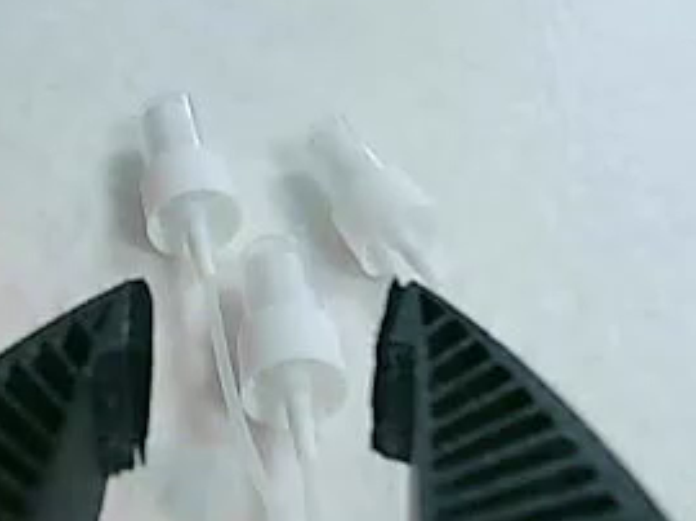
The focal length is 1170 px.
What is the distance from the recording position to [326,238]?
1.081 ft

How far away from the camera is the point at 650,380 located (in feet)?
1.040

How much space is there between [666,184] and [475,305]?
91mm

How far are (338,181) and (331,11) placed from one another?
9.6cm

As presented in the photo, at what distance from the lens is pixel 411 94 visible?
0.382m

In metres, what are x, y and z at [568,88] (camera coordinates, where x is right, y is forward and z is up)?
(0.073, 0.402, 0.058)

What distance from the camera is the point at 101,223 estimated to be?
1.033 ft

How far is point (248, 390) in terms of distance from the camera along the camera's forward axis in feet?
0.914

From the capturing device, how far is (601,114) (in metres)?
0.395

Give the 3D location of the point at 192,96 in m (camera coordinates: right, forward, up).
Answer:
(-0.048, 0.358, 0.051)

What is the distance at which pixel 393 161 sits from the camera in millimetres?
357

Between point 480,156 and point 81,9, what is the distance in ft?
0.456

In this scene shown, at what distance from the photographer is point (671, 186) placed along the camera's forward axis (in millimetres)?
376

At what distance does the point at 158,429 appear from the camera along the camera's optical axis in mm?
274

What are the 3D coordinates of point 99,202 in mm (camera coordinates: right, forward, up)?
(-69, 320, 16)
